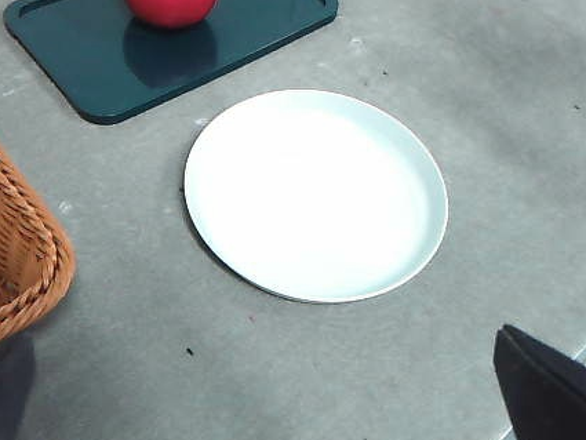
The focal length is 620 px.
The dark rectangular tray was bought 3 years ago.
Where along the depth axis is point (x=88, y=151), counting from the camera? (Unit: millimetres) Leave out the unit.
455
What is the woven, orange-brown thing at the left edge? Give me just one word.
Basket
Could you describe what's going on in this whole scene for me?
A shallow, round white dish sits empty in the middle of a grey, slightly marked surface. Behind it is a dark green-blue tray with a shiny red object on it, and part of a woven basket shows at the left edge. Dark shapes, probably parts of the gripper, poke in at the lower corners.
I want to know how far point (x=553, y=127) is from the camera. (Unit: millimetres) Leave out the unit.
533
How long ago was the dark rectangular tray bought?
The dark rectangular tray was bought 3 years ago.
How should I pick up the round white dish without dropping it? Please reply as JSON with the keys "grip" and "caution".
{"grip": "Hold it by the raised rim and lift it slowly", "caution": "Keep it level and set it down gently in case it chips"}
